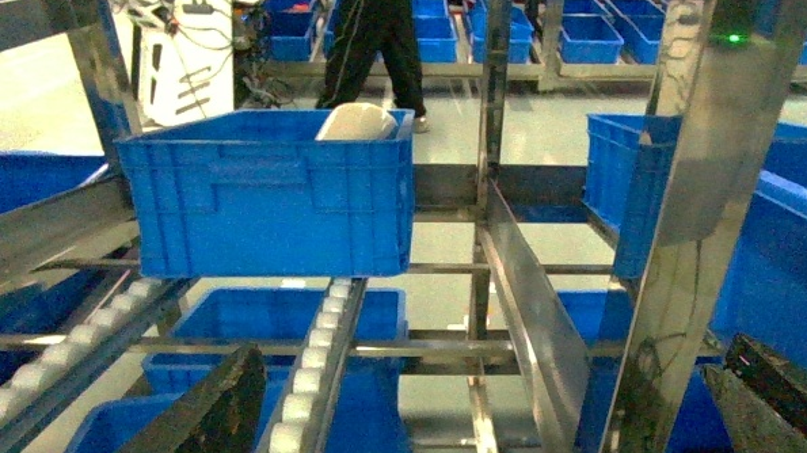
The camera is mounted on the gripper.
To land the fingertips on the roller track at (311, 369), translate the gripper 12.5cm left, 27.0cm down and 27.9cm forward.
